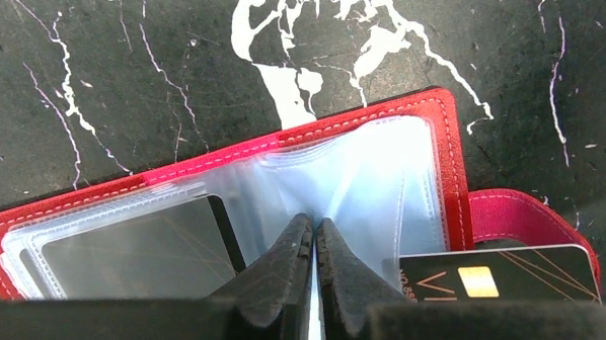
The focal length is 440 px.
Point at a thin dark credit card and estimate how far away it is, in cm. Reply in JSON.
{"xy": [546, 271], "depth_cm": 10.8}
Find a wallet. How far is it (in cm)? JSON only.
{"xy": [361, 169], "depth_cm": 14.4}
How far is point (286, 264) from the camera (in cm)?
9.9
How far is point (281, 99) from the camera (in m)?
0.137
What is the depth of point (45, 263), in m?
0.141
